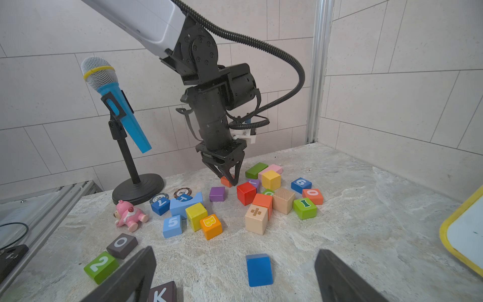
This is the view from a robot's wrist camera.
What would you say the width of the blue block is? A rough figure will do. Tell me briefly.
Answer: roughly 31 millimeters
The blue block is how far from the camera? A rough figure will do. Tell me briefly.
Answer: The depth is 219 millimeters.
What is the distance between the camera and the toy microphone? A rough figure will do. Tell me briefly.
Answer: That's 325 millimeters.
